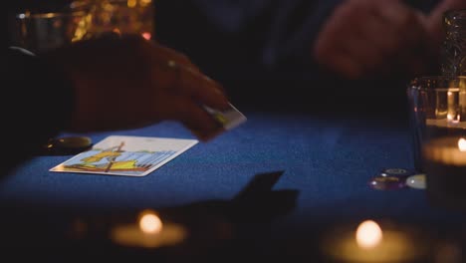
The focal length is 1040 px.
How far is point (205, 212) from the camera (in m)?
0.58
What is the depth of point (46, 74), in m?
0.65
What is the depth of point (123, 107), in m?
0.65
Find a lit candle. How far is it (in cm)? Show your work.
Pixel: (148, 232)
Edge pixels: (111, 233), (185, 231)
Size in the image = √((185 - 111)² + (233 - 231)²) = 74 px
Real size ≈ 3.9 cm
Depth = focal length × real size / size in the image = 1040 × 3.9 / 74 = 54.8 cm
